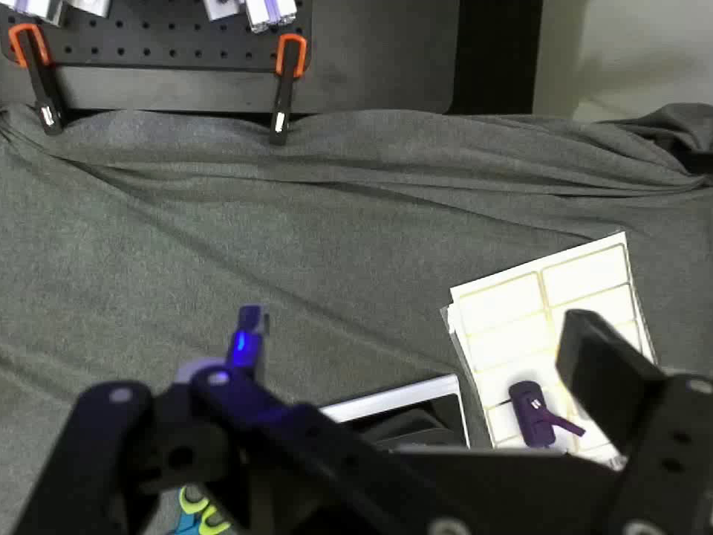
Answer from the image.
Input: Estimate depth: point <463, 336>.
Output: 68.3 cm
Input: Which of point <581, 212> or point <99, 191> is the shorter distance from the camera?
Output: point <99, 191>
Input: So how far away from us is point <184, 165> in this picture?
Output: 56.4 cm
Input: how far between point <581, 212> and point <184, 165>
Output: 45.9 cm
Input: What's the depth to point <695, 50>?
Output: 76.5 cm
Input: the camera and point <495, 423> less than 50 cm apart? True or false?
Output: false
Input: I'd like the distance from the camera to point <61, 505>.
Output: 7.7 cm
